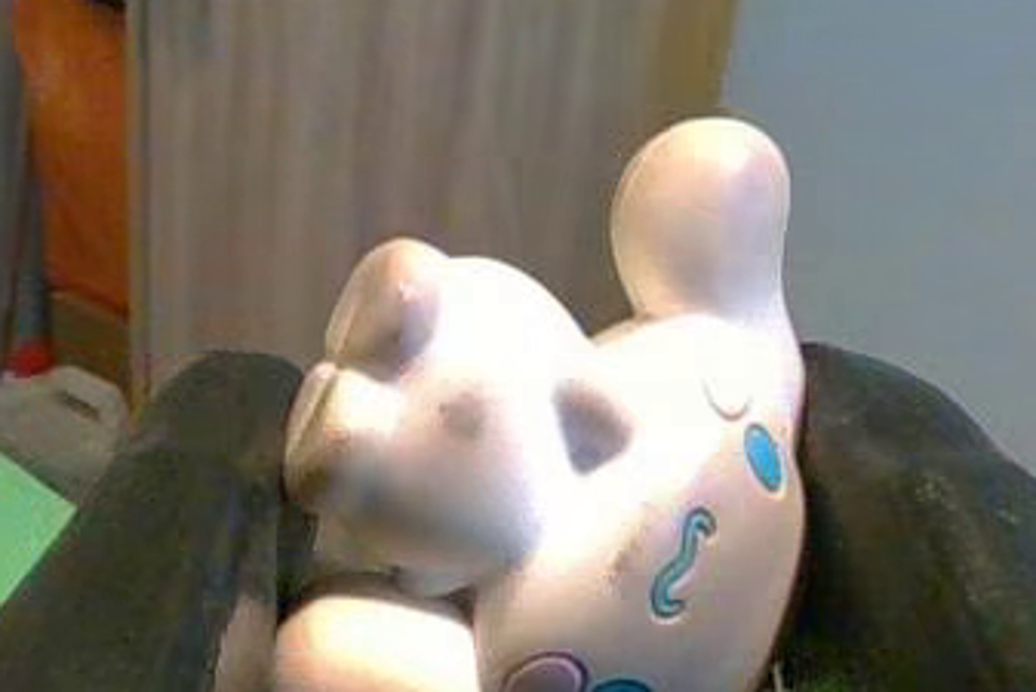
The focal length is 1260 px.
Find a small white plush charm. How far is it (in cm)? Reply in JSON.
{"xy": [579, 502], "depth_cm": 8.1}
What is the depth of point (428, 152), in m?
0.853
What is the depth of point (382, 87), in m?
0.859
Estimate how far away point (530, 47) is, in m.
0.792
